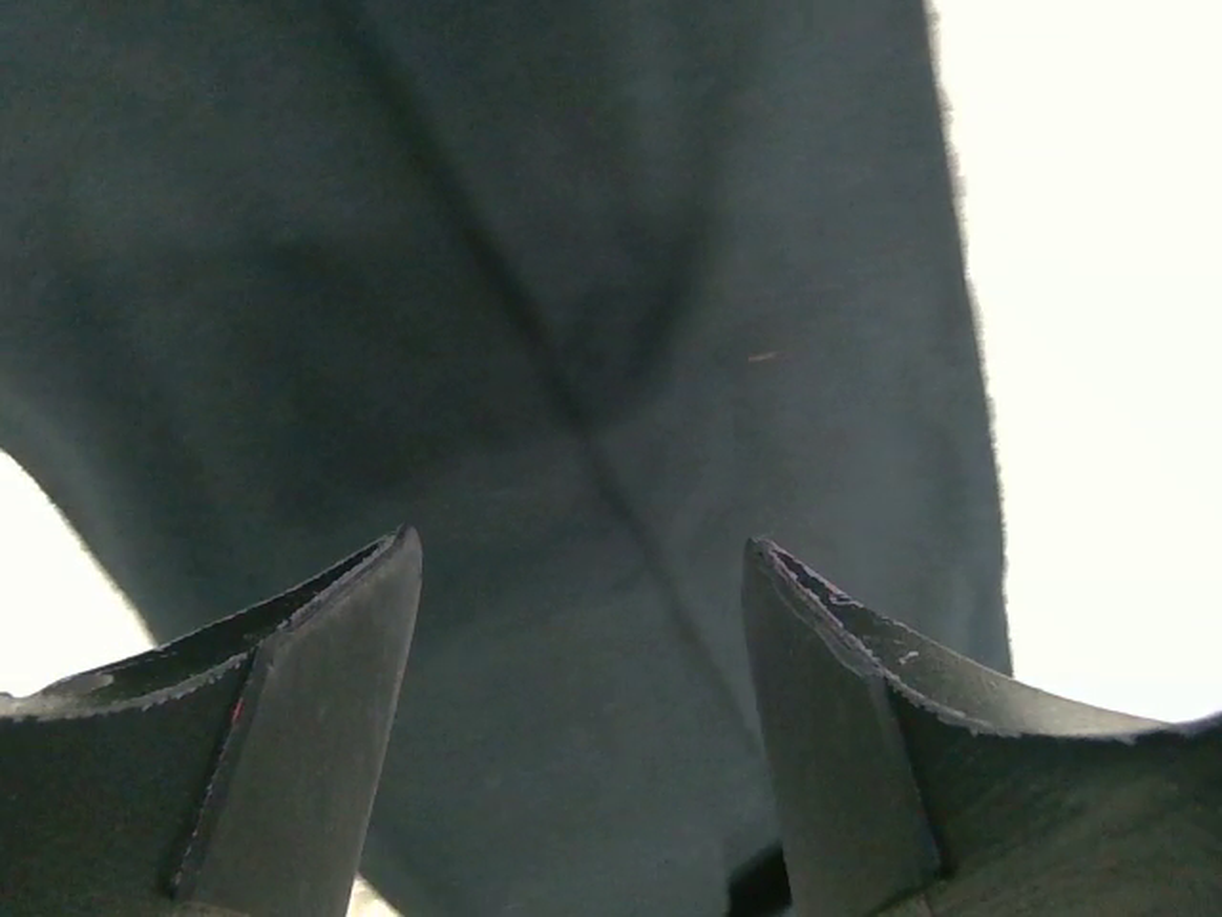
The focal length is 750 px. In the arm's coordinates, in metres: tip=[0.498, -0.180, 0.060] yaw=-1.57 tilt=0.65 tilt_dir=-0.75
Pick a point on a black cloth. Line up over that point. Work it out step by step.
Black cloth: at (583, 291)
Going straight down, the gripper lands at: (504, 470)
Offset right in the image ≈ 0.021 m
Offset up in the image ≈ 0.042 m
Image right, in the arm's axes = (cos(yaw), sin(yaw)) = (cos(-1.57), sin(-1.57)) = (0.001, -1.000)
Image up, in the arm's axes = (-sin(yaw), cos(yaw)) = (1.000, 0.001)
Move = offset right × image right + offset up × image up = 0.021 × (0.001, -1.000) + 0.042 × (1.000, 0.001) = (0.042, -0.021) m
Target = tip + move = (0.498, -0.180) + (0.042, -0.021) = (0.540, -0.201) m
Length of the move = √(0.042² + (-0.021)²) = 0.047 m
Already lined up (within 0.02 m)? 0.047 ≥ 0.02, so no
